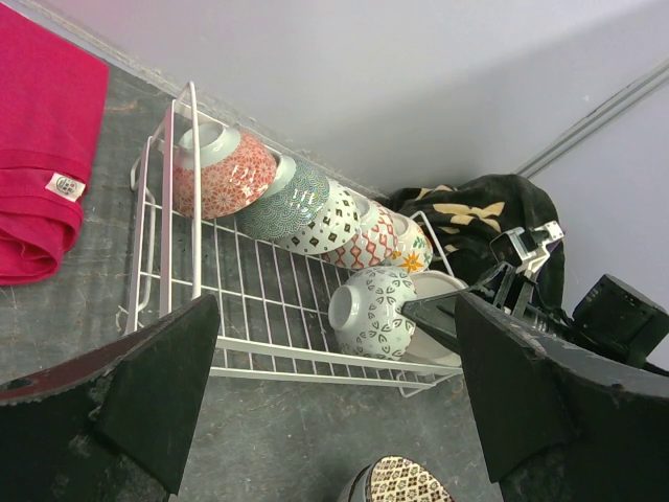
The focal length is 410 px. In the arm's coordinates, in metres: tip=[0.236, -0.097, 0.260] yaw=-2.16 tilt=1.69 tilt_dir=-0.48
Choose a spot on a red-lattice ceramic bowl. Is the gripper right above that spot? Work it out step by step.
Red-lattice ceramic bowl: pixel (237, 166)
Spot straight below the gripper: (85, 490)
Error right in the picture ≈ -0.014 m (measured parallel to the ground, though from here the point appears right of the landing spot)
Error up in the picture ≈ 0.242 m
Picture right, in the arm's axes = (cos(yaw), sin(yaw)) = (cos(-2.16), sin(-2.16)) = (-0.556, -0.831)
Picture up, in the arm's axes = (-sin(yaw), cos(yaw)) = (0.831, -0.556)
Move = error right × picture right + error up × picture up = -0.014 × (-0.556, -0.831) + 0.242 × (0.831, -0.556) = (0.209, -0.123) m
Goal = tip + move = (0.236, -0.097) + (0.209, -0.123) = (0.445, -0.220) m
Length of the move = √(0.209² + (-0.123)²) = 0.243 m
Lined up (within 0.02 m)? 0.243 ≥ 0.02, so no
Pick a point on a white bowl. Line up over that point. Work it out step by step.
White bowl: pixel (433, 282)
Spot straight below the gripper: (85, 490)
Error right in the picture ≈ 0.263 m
Error up in the picture ≈ 0.259 m
Picture right, in the arm's axes = (cos(yaw), sin(yaw)) = (cos(-2.16), sin(-2.16)) = (-0.556, -0.831)
Picture up, in the arm's axes = (-sin(yaw), cos(yaw)) = (0.831, -0.556)
Move = error right × picture right + error up × picture up = 0.263 × (-0.556, -0.831) + 0.259 × (0.831, -0.556) = (0.069, -0.363) m
Goal = tip + move = (0.236, -0.097) + (0.069, -0.363) = (0.305, -0.460) m
Length of the move = √(0.069² + (-0.363)²) = 0.369 m
Lined up before the move (within 0.02 m)? 0.369 ≥ 0.02, so no
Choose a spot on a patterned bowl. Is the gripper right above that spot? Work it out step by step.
Patterned bowl: pixel (298, 192)
Spot straight below the gripper: (85, 490)
Error right in the picture ≈ 0.057 m
Error up in the picture ≈ 0.269 m
Picture right, in the arm's axes = (cos(yaw), sin(yaw)) = (cos(-2.16), sin(-2.16)) = (-0.556, -0.831)
Picture up, in the arm's axes = (-sin(yaw), cos(yaw)) = (0.831, -0.556)
Move = error right × picture right + error up × picture up = 0.057 × (-0.556, -0.831) + 0.269 × (0.831, -0.556) = (0.192, -0.197) m
Goal = tip + move = (0.236, -0.097) + (0.192, -0.197) = (0.428, -0.294) m
Length of the move = √(0.192² + (-0.197)²) = 0.275 m
Lined up (within 0.02 m)? 0.275 ≥ 0.02, so no
